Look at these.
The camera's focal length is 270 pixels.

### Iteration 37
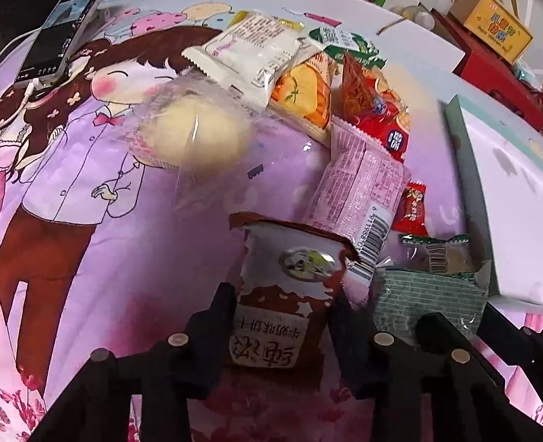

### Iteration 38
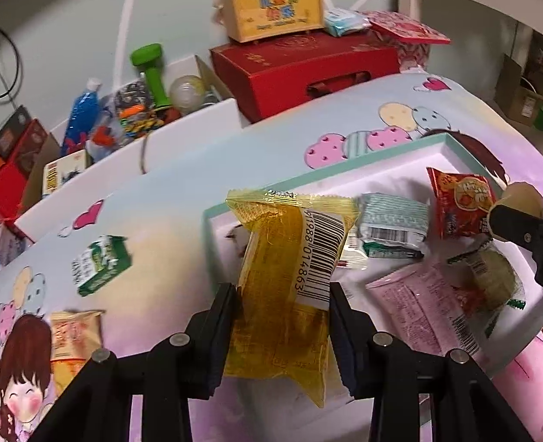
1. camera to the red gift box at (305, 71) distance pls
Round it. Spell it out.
thirty-nine centimetres
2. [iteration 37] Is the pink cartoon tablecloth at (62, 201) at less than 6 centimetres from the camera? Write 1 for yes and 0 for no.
0
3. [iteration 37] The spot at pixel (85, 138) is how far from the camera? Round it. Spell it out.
fifteen centimetres
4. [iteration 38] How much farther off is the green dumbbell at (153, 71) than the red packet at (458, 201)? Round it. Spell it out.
twenty-eight centimetres
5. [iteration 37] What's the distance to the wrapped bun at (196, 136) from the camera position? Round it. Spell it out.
twelve centimetres
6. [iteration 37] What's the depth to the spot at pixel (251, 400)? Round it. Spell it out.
eleven centimetres
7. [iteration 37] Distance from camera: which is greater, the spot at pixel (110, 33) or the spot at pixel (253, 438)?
the spot at pixel (110, 33)
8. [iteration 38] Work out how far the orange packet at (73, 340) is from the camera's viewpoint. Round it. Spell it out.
seventeen centimetres
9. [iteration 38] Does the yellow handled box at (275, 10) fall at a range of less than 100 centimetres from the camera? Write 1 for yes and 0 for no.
1
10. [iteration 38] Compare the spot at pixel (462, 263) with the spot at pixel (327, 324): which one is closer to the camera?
the spot at pixel (327, 324)
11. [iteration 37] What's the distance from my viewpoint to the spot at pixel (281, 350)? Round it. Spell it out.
eleven centimetres
